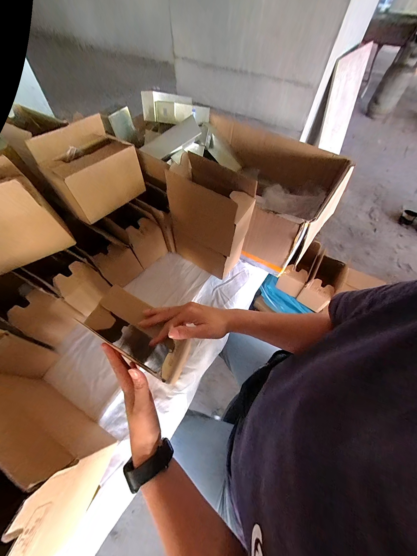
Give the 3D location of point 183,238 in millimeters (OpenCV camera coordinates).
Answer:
(-67, -106, 550)

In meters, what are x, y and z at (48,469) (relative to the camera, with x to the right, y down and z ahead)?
(-0.190, 0.226, 0.243)

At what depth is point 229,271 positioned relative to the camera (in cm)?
63.1

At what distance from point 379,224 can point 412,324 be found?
2020 mm

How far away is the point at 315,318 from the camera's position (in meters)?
0.359

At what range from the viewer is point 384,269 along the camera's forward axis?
1.439 metres

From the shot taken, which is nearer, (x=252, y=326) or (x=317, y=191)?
(x=252, y=326)

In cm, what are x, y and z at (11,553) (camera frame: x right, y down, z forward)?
(-20.2, 28.2, 21.0)

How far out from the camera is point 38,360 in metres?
0.436

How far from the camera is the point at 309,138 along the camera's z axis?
99.5 centimetres

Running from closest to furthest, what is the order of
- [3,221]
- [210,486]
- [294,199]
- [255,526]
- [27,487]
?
[255,526] → [27,487] → [3,221] → [210,486] → [294,199]

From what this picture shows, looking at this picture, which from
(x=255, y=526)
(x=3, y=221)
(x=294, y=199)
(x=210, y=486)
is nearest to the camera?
(x=255, y=526)

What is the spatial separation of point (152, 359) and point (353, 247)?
1.591 metres

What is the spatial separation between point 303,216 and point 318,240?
1069mm

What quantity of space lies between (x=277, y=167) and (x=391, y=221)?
1.660 metres

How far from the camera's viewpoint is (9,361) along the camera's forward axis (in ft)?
1.232

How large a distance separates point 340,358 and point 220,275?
0.383 metres

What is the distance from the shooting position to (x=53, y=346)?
18.93 inches

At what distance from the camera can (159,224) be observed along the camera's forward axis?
559 mm

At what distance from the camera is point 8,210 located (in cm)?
33.6

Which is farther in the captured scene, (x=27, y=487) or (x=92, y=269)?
(x=92, y=269)

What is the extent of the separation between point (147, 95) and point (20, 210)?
1.743 ft
